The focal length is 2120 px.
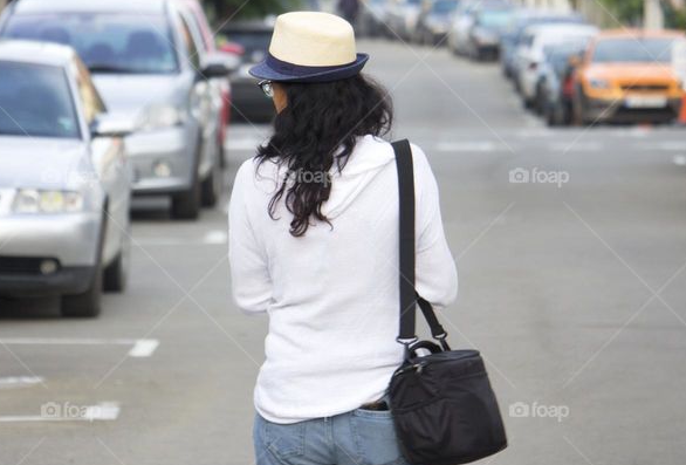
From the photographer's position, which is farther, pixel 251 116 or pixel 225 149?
pixel 251 116

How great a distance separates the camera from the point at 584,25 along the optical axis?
44.3 meters

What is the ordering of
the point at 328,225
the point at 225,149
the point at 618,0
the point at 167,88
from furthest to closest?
the point at 618,0, the point at 225,149, the point at 167,88, the point at 328,225

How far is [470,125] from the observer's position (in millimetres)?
32333

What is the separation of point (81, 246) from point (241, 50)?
20406 millimetres

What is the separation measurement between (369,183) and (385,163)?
0.06m

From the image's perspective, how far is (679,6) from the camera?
47.6 meters

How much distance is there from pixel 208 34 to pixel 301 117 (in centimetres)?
1774

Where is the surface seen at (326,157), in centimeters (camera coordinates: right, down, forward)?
(-4, -16, 468)

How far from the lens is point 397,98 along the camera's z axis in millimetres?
41239

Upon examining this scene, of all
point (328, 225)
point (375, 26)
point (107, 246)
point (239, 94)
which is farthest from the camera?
point (375, 26)

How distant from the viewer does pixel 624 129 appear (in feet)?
99.7

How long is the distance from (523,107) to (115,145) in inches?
1030

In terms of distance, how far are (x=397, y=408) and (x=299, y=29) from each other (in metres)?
0.88

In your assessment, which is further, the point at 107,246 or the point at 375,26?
the point at 375,26

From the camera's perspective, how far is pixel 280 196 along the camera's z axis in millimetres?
4677

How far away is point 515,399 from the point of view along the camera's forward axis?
10280 mm

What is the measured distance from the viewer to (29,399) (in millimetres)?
10525

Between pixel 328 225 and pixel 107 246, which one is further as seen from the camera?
pixel 107 246

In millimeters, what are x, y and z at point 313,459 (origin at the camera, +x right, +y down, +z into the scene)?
(-66, 501, 4690)

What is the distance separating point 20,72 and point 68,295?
1821 mm

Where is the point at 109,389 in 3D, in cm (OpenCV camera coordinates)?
(-119, 80, 1082)

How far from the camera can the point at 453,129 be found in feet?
101
